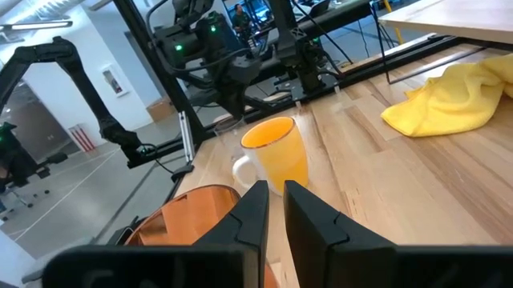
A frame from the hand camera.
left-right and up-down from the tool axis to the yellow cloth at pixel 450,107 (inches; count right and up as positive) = [11.4, -1.1]
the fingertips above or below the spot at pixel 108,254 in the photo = above
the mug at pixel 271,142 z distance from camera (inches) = 13.7
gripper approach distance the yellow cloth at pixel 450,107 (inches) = 11.7
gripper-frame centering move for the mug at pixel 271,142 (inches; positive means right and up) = [0.4, -2.5]
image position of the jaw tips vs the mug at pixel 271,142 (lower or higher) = lower
